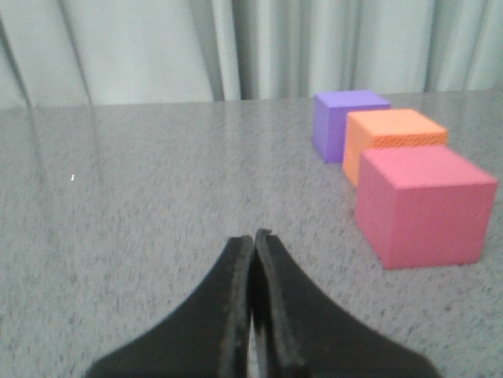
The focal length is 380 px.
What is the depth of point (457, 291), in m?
0.223
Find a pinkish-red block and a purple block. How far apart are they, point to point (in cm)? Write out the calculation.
Pinkish-red block: pixel (425, 201), depth ≈ 22.2 cm
Purple block: pixel (332, 105), depth ≈ 37.1 cm
Offset in the image plane ≈ 8.3 cm
Depth offset = 37.1 − 22.2 = 14.9 cm
Total distance = √(offset in the image plane² + depth offset²) = √(8.3² + 14.9²) = 17.1 cm
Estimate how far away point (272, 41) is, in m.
0.607
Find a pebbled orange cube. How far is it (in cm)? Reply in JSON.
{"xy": [391, 127], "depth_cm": 30.5}
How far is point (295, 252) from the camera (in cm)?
25.9
